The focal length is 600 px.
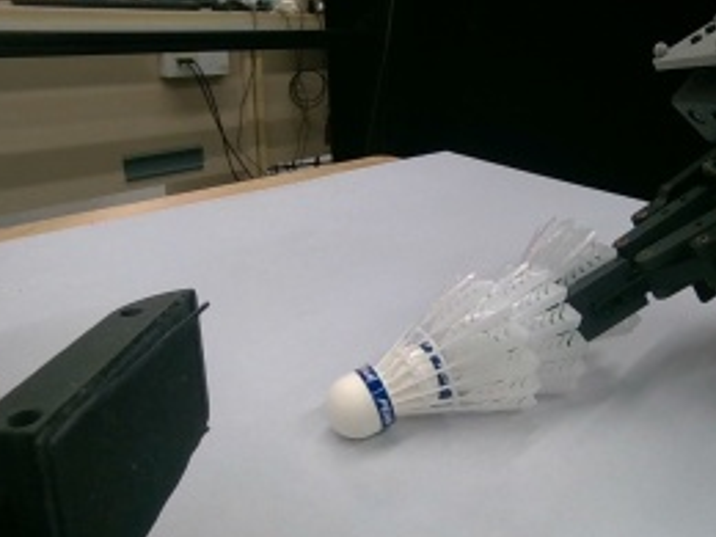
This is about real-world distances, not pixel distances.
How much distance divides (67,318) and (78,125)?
1.241 meters

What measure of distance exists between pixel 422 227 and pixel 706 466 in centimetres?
28.4

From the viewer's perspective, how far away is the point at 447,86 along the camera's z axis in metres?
1.543

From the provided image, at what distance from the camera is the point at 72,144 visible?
1.426 m

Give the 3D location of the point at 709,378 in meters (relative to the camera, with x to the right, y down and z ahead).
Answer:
(0.169, 0.053, 0.272)

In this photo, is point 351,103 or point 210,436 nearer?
point 210,436

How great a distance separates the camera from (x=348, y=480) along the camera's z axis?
21.9cm

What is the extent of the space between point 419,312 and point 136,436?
27.1cm

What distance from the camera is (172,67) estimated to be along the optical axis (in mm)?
1489

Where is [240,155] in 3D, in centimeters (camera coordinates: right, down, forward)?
(-32.3, -31.6, 171.1)

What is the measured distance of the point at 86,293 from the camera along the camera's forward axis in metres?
0.358

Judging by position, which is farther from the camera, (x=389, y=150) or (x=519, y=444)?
(x=389, y=150)

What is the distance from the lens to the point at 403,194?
0.542 metres

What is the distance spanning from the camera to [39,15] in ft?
4.201

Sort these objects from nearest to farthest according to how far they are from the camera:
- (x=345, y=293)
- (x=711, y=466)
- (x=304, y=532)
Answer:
(x=304, y=532)
(x=711, y=466)
(x=345, y=293)

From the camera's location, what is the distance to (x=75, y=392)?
65 mm

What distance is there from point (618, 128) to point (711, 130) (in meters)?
1.016

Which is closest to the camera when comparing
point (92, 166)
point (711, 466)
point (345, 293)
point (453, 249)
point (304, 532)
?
point (304, 532)

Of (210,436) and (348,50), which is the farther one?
(348,50)

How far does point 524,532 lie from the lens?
193mm

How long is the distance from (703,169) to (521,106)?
117.3 cm

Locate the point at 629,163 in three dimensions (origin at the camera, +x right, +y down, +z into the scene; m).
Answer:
(0.547, -0.211, 1.164)

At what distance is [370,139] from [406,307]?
49.77 inches
